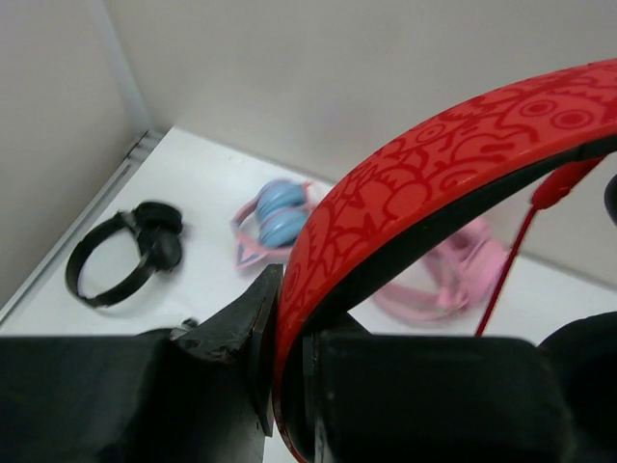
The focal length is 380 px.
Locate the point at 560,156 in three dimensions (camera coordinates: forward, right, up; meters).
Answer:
(0.063, 0.042, 0.013)

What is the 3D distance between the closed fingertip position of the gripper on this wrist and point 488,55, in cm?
39.4

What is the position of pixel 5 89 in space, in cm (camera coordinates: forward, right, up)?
(45.4, -36.7, 17.7)

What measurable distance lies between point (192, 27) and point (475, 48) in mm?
371

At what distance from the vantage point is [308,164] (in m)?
0.676

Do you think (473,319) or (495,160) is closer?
(495,160)

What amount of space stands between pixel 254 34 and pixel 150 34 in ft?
0.591

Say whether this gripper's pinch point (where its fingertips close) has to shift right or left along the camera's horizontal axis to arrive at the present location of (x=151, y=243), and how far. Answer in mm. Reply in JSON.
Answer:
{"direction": "left", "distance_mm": 211}

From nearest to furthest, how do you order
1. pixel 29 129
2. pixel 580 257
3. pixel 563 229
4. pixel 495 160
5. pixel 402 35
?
pixel 495 160 < pixel 402 35 < pixel 29 129 < pixel 563 229 < pixel 580 257

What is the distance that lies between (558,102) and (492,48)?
1.336 ft

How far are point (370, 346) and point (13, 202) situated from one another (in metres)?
0.636

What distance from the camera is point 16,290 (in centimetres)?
55.5

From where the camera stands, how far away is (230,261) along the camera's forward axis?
59.6 centimetres

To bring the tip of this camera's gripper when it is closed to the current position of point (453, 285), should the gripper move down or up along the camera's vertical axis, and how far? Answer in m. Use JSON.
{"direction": "down", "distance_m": 0.056}

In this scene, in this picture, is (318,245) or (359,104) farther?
(359,104)

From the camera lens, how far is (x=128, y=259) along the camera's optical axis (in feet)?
1.887

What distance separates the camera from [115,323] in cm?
52.7

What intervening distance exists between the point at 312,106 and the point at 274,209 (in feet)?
0.537

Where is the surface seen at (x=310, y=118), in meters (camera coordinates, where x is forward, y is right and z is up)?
(0.581, 0.004, 0.179)

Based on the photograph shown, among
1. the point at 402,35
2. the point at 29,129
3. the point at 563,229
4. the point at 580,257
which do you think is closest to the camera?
the point at 402,35

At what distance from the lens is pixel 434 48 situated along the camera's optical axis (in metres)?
0.426

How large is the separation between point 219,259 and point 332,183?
0.249 meters

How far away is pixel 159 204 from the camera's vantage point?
55.4cm

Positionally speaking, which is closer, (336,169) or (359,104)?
(359,104)

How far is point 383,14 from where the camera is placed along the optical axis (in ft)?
1.362

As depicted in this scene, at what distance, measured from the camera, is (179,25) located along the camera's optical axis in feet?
1.724

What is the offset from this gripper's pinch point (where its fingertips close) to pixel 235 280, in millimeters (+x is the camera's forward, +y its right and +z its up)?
(433, -106, -53)
